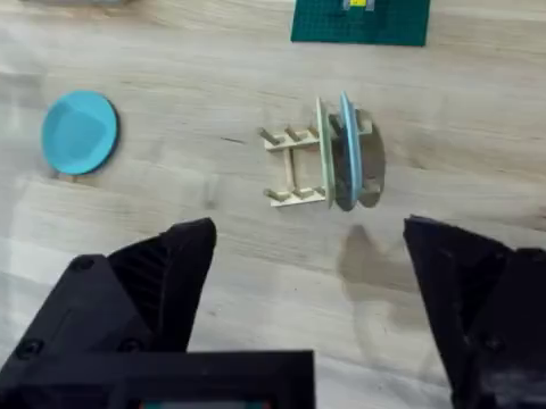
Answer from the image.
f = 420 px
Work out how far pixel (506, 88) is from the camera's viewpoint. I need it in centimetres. I'd estimate 43.1 centimetres.
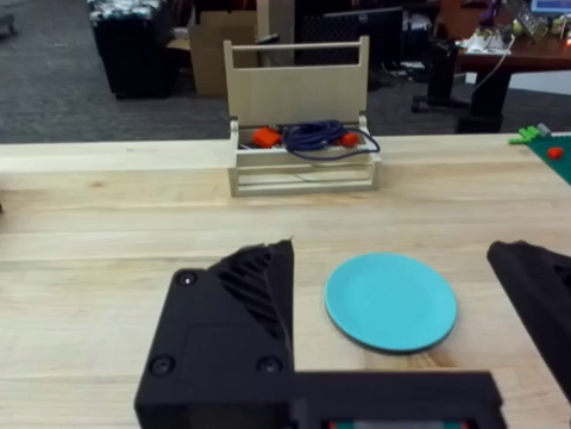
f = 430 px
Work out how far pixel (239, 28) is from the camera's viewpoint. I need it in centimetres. I'd estimate 296.7 centimetres.
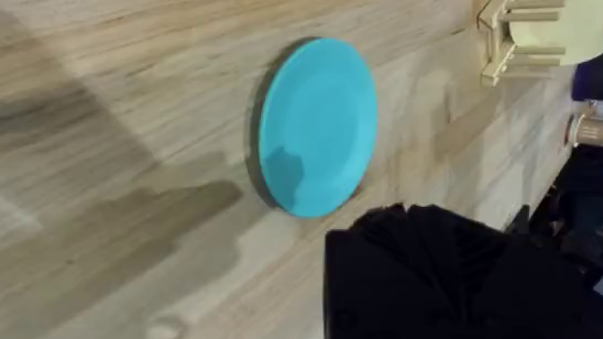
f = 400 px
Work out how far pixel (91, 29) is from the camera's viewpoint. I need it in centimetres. I'd estimate 15.9 centimetres.
